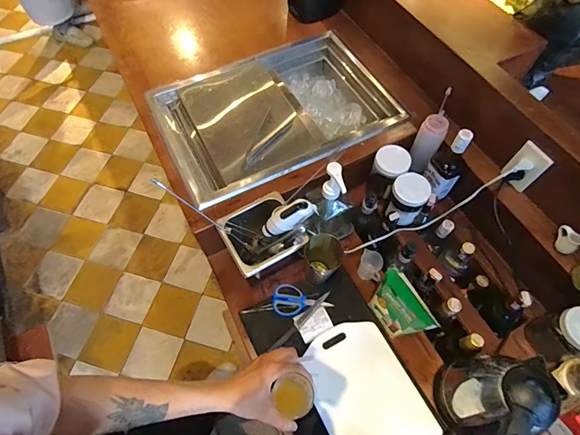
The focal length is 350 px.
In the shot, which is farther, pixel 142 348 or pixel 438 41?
pixel 142 348

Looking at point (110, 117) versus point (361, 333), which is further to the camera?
point (110, 117)

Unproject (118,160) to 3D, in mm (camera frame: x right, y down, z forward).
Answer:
(-960, -317, 1949)

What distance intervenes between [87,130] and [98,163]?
338mm

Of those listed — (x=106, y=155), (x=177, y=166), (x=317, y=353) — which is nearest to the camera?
(x=317, y=353)

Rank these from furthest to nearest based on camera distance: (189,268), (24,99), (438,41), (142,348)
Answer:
(24,99) > (189,268) > (142,348) > (438,41)

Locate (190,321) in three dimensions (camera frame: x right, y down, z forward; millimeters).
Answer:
(-441, 461, 1553)

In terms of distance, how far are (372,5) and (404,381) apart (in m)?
1.088

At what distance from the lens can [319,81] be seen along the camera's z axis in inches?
45.92

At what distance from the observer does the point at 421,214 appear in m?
0.992

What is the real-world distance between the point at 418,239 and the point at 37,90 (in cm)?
255.2

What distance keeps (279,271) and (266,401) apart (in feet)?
1.284

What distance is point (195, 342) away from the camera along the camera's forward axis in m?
1.503

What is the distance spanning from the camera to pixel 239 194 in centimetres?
85.8

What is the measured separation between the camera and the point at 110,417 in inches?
16.86

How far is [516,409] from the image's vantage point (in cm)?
57.4

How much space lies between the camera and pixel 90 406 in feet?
1.357

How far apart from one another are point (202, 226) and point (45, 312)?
3.945ft

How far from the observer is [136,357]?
1473mm

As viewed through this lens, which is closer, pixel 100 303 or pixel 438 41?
pixel 438 41

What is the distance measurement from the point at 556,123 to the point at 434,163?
26.3 cm

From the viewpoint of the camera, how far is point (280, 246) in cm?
84.1

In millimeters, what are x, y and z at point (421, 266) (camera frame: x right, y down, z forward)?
(386, 144, 1022)
